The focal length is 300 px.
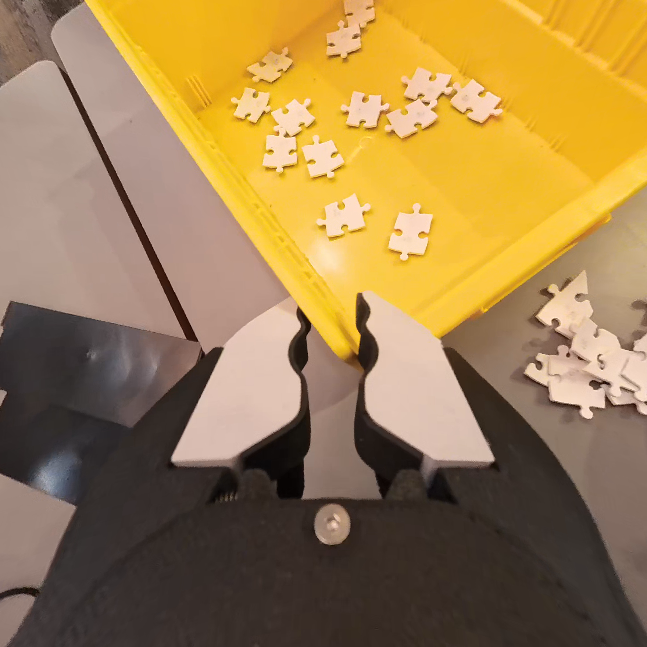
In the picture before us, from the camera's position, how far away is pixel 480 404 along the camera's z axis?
0.073 meters

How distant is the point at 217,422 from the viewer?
71mm

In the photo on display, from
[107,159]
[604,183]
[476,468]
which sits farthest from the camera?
[107,159]

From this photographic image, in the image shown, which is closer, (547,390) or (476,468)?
(476,468)

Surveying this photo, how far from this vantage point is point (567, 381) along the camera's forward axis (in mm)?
168

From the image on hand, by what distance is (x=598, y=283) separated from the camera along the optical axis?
0.587 ft

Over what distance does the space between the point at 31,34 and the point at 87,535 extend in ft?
7.929

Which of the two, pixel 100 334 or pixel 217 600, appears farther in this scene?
pixel 100 334

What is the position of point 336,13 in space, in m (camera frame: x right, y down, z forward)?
(0.012, -0.270, 0.253)

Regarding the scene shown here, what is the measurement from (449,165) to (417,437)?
21.3cm

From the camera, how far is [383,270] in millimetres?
205

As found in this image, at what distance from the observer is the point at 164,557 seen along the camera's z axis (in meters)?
0.047

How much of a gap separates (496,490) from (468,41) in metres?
0.282

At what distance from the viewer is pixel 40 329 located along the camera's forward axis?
10.43 inches

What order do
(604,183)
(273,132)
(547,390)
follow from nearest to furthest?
1. (604,183)
2. (547,390)
3. (273,132)

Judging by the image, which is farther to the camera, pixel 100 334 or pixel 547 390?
pixel 100 334

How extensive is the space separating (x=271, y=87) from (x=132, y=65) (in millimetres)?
140

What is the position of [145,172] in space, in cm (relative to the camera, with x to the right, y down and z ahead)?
(-15.7, -13.4, 26.6)

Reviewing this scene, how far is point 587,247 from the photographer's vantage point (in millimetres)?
184

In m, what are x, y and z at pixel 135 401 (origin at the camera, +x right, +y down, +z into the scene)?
(-0.143, 0.059, 0.233)

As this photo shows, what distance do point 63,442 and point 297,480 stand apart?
189 mm

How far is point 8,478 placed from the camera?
0.244 metres

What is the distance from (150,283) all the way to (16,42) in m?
2.230
